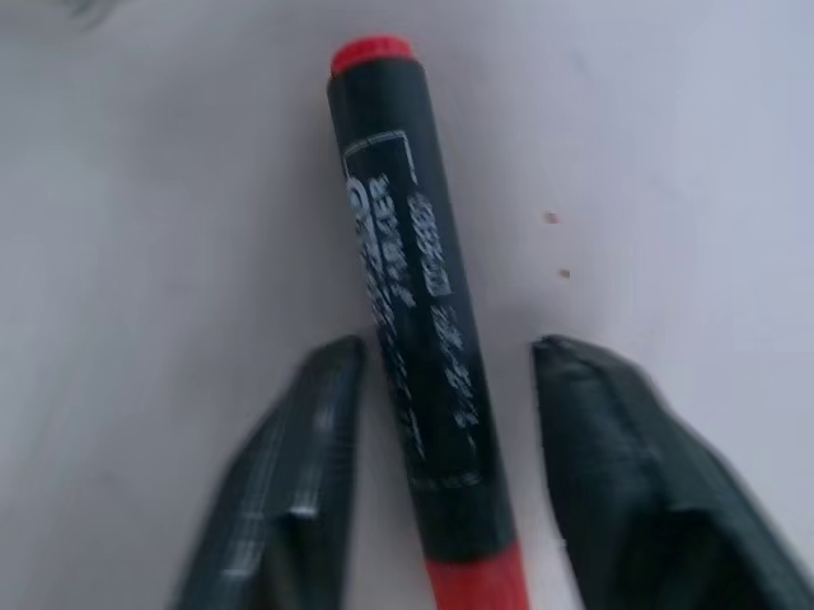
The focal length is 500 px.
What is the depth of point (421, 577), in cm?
10.0
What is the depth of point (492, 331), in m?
0.105
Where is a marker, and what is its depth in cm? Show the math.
Position in the image: (377, 88)
Endpoints: (377, 337), (473, 318)
Span in the image = √((473 − 377)² + (337 − 318)²) = 98 px
Actual span ≈ 1.8 cm
Distance from the camera = focal length × actual span / span in the image = 500 × 1.8 / 98 = 9.2 cm
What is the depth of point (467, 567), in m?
0.089
